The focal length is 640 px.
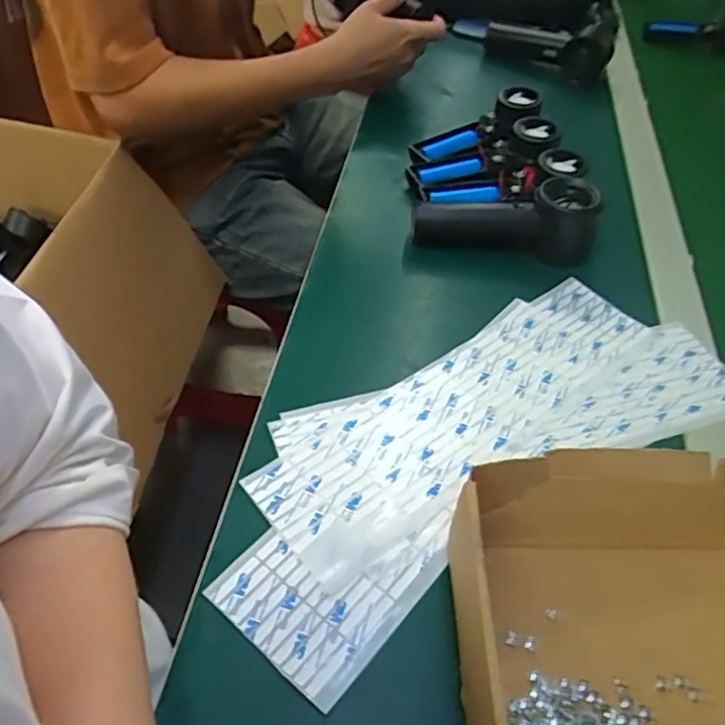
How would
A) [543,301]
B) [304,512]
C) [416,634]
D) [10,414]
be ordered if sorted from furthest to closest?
[543,301] > [304,512] > [416,634] > [10,414]

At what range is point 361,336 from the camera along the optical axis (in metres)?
0.521

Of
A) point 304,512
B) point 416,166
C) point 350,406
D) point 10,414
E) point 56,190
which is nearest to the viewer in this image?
point 10,414

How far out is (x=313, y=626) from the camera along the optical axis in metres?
0.352

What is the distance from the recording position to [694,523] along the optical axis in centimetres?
39.3

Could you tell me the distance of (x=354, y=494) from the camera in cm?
40.7

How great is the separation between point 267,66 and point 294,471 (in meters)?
0.523

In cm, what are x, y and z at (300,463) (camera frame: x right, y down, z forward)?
(-4.0, 6.6, 41.9)

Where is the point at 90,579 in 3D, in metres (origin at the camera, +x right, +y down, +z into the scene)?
(-0.132, 0.105, 0.311)

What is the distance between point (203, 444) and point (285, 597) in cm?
93.2

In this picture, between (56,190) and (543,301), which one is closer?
(543,301)

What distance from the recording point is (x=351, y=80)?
30.21 inches

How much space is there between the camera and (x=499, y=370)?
1.606 feet

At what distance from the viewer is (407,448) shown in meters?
0.433

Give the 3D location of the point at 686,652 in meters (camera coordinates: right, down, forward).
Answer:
(0.178, 0.159, 0.354)

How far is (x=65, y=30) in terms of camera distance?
0.675 meters

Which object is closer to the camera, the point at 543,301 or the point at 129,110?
the point at 543,301

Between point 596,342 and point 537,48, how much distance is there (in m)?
0.531

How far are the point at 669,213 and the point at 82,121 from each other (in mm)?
764

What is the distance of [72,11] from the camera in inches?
25.78

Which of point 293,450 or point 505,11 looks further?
point 505,11

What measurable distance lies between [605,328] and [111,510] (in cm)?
39.8

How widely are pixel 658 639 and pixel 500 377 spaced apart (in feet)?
0.659
